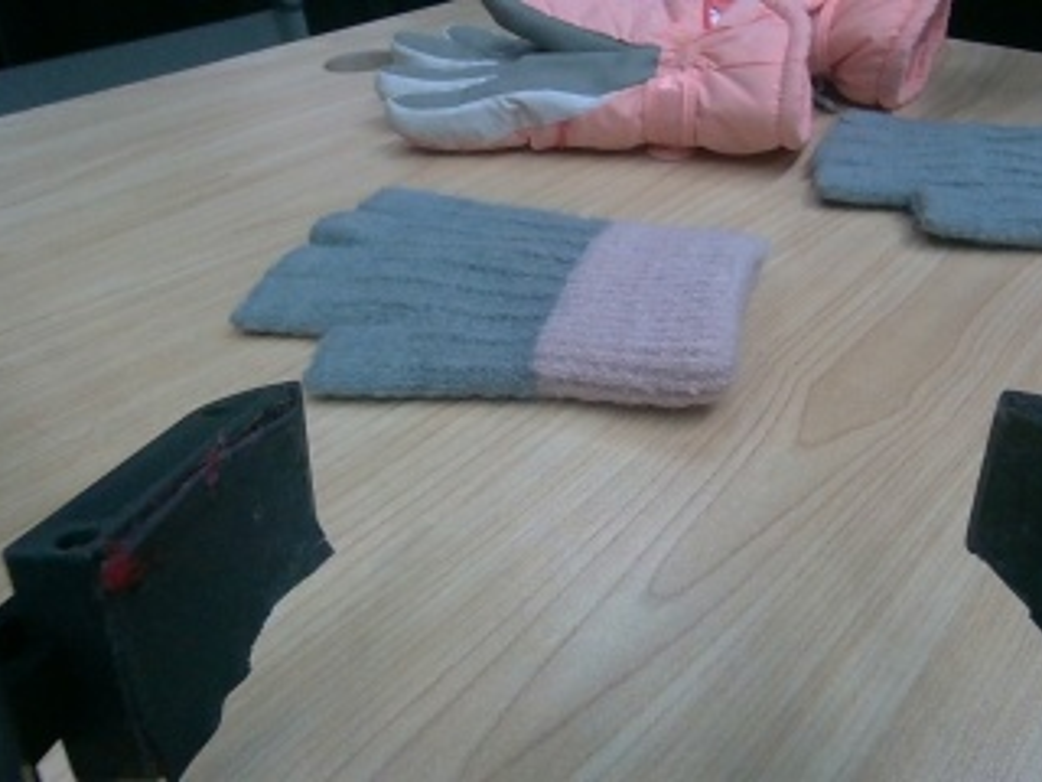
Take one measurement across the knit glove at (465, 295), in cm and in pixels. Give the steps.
Physical size ≈ 15.4 cm
Opposite edges: (256, 289), (744, 304)
Size in pixels = √((744 - 256)² + (304 - 289)²) = 488 px
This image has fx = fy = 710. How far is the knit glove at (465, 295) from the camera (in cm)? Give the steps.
Distance from the camera = focal length · physical size / size in pixels = 710 · 15.4 / 488 = 22.4 cm
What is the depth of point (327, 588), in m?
0.149
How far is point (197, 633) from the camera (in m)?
0.070
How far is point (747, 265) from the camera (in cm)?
21.2
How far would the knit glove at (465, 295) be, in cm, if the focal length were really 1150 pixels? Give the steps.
Distance from the camera = focal length · physical size / size in pixels = 1150 · 15.4 / 488 = 36.3 cm
